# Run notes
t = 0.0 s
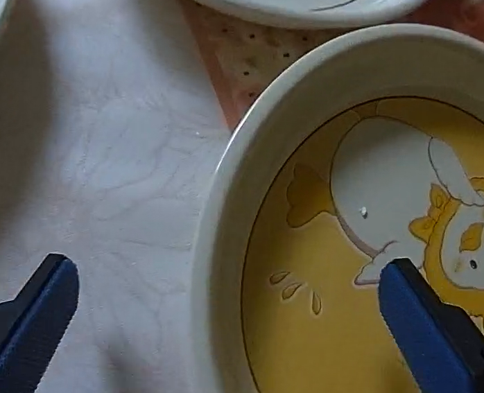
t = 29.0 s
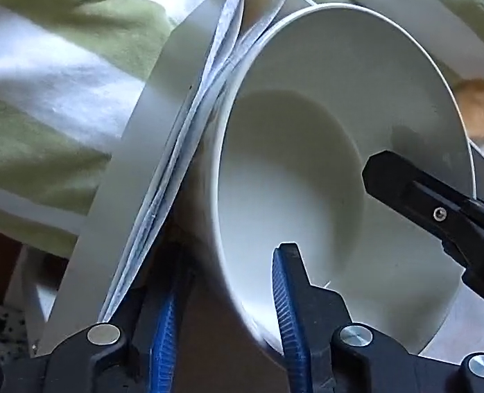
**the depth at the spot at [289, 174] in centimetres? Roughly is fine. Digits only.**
16

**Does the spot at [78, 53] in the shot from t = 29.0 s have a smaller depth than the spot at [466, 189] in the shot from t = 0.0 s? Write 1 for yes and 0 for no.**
0

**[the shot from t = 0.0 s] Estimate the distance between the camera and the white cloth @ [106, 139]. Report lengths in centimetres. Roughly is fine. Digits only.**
13

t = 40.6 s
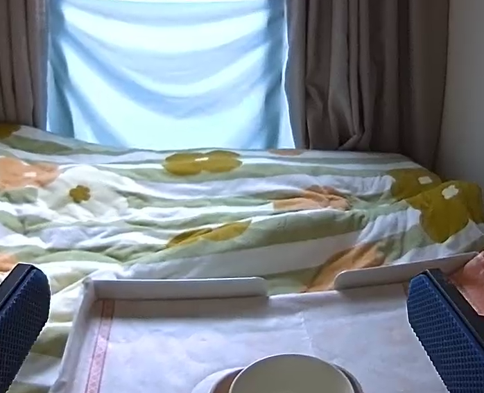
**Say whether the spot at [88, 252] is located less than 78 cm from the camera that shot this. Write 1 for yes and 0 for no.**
0

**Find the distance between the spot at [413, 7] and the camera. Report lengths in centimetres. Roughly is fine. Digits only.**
144

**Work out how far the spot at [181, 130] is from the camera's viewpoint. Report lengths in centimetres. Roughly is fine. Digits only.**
177

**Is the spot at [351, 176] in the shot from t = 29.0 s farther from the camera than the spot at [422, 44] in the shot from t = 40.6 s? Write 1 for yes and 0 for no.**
0

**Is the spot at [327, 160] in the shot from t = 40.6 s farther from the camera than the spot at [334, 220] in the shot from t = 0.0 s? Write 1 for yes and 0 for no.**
1

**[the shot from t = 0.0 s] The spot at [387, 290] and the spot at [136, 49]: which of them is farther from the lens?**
spot at [136, 49]

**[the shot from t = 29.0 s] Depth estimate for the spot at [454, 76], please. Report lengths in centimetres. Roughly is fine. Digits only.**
56

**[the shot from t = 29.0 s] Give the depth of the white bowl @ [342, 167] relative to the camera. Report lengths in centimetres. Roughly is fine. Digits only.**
17

